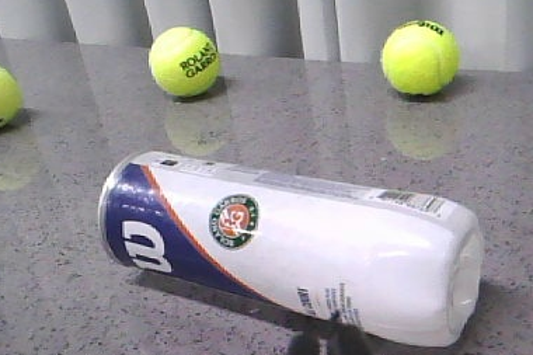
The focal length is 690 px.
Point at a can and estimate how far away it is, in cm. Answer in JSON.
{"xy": [378, 260], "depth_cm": 31.4}
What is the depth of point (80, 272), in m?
0.444
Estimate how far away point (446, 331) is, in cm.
31.6
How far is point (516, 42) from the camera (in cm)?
65.3
